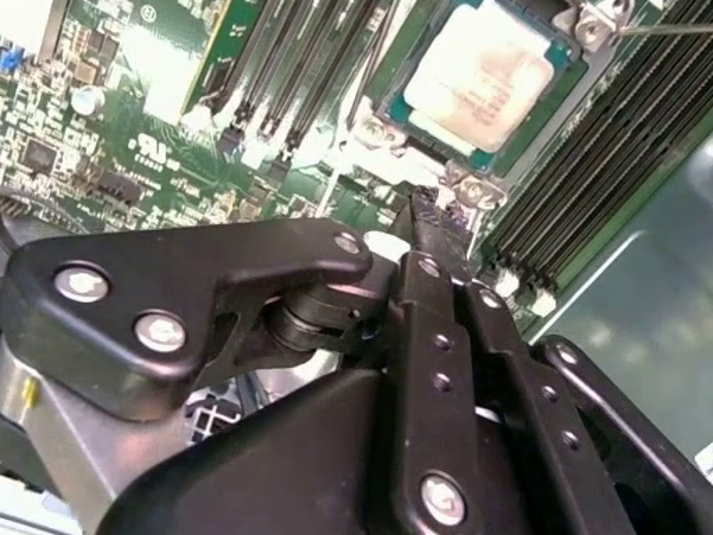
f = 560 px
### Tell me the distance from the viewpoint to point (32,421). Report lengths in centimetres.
7.2

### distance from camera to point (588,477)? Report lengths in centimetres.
7.6

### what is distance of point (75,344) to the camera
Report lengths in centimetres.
6.6

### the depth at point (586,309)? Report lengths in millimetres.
232

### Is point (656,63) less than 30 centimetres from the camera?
Yes

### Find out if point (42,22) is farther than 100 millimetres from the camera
Yes

